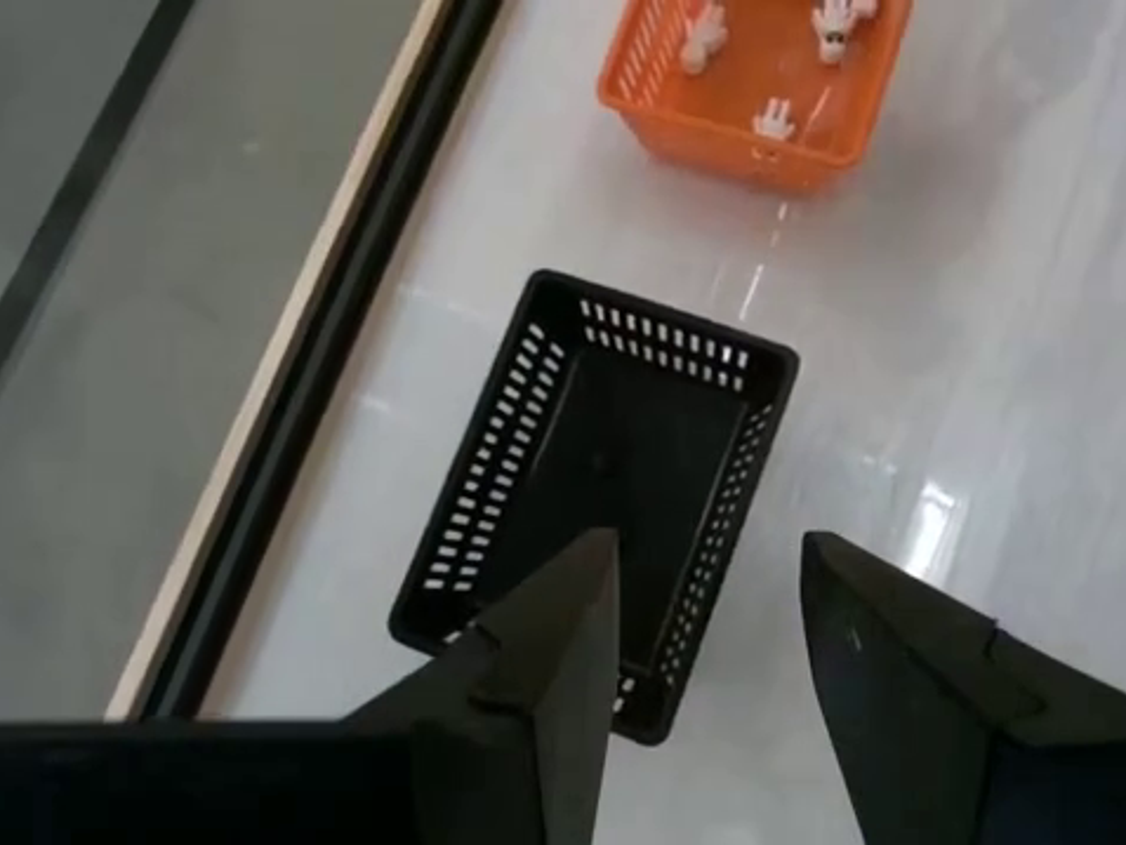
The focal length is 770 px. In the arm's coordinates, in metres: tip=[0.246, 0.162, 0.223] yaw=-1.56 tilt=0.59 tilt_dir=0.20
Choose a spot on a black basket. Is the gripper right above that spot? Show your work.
Black basket: at (601, 481)
Spot straight below the gripper: (735, 594)
Error right in the image ≈ -0.057 m
Error up in the image ≈ 0.050 m
Image right, in the arm's axes = (cos(yaw), sin(yaw)) = (cos(-1.56), sin(-1.56)) = (0.011, -1.000)
Image up, in the arm's axes = (-sin(yaw), cos(yaw)) = (1.000, 0.011)
Move = error right × image right + error up × image up = -0.057 × (0.011, -1.000) + 0.050 × (1.000, 0.011) = (0.049, 0.058) m
Goal = tip + move = (0.246, 0.162) + (0.049, 0.058) = (0.295, 0.220) m
Length of the move = √(0.049² + 0.058²) = 0.076 m
Lined up (within 0.02 m)? 0.076 ≥ 0.02, so no
